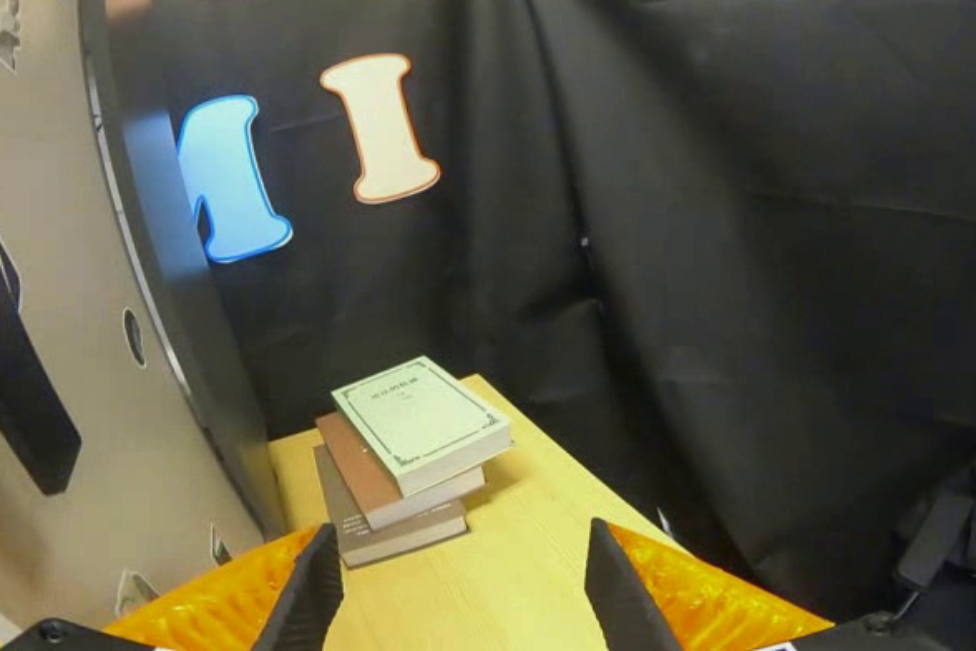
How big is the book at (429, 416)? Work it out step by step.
True size ≈ 16.5 cm
Edges: (367, 445), (476, 396)
Size in the image = √((476 - 367)² + (445 - 396)²) = 120 px
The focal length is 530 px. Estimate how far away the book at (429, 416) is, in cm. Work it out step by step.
Depth = focal length · true size / size in the image = 530 · 16.5 / 120 = 72.9 cm
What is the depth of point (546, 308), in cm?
102.9
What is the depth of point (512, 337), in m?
1.058
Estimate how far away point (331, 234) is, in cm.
89.5
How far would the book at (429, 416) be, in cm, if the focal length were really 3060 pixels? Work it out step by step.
Depth = focal length · true size / size in the image = 3060 · 16.5 / 120 = 420.8 cm
